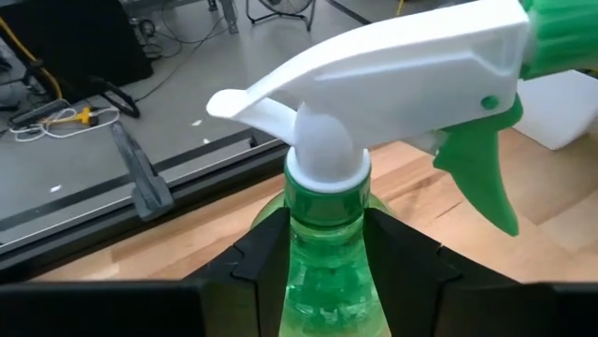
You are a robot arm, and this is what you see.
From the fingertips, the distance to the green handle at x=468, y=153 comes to 52 mm.
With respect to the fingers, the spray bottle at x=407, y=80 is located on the right.
